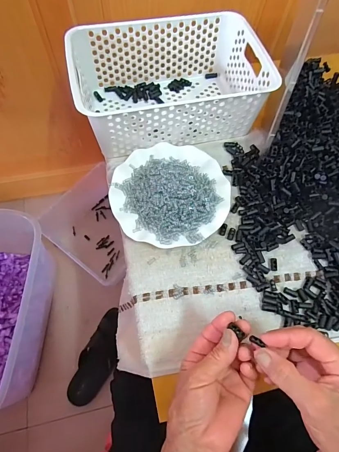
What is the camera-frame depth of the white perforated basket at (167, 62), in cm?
50.3
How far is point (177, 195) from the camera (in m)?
0.421
